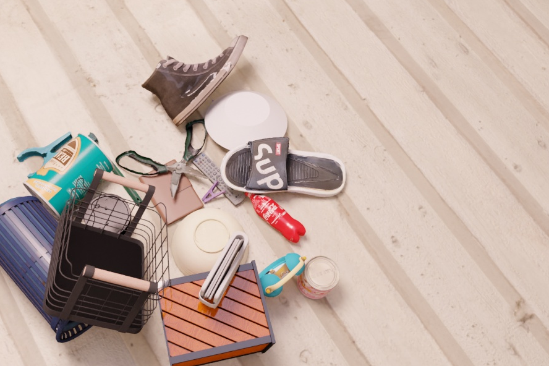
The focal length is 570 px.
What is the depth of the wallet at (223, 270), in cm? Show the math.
Edges: (244, 233), (205, 305)
Actual size: about 13.0 cm
Size in pixels = sqrt((244 - 205)^2 + (305 - 233)^2) = 82 px
Depth = focal length * actual size / size in pixels = 570 * 13.0 / 82 = 90.4 cm
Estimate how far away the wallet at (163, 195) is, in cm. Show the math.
Edges: (141, 176), (169, 224)
Actual size: about 11.3 cm
Size in pixels = sqrt((169 - 141)^2 + (224 - 176)^2) = 56 px
Depth = focal length * actual size / size in pixels = 570 * 11.3 / 56 = 115.0 cm
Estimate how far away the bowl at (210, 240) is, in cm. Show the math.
Edges: (228, 213), (179, 270)
Actual size: about 14.2 cm
Size in pixels = sqrt((228 - 179)^2 + (270 - 213)^2) = 75 px
Depth = focal length * actual size / size in pixels = 570 * 14.2 / 75 = 107.9 cm
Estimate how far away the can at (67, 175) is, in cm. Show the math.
Edges: (28, 191), (96, 139)
Actual size: about 16.5 cm
Size in pixels = sqrt((96 - 28)^2 + (191 - 139)^2) = 86 px
Depth = focal length * actual size / size in pixels = 570 * 16.5 / 86 = 109.4 cm
